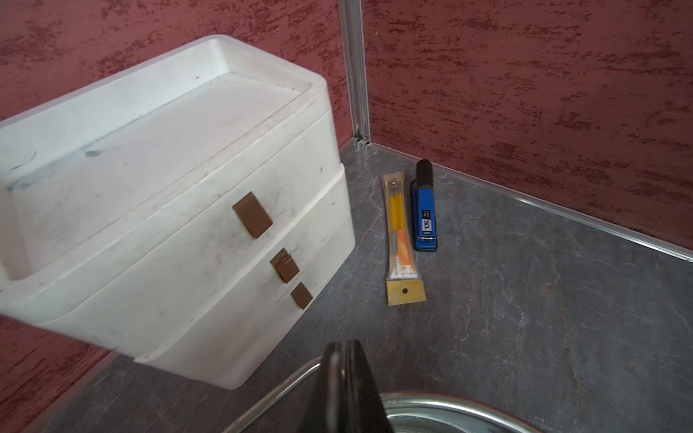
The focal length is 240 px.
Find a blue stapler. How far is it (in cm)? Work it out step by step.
Position in the image: (422, 185)
Opposite edges: (420, 160), (425, 250)
Span in pixels = √((425 - 420)² + (250 - 160)²) = 90 px
Actual span ≈ 15.2 cm
Depth = focal length · actual span / span in pixels = 240 · 15.2 / 90 = 40.5 cm
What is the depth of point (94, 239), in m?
0.145
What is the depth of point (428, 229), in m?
0.376
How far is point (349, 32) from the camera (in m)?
0.495
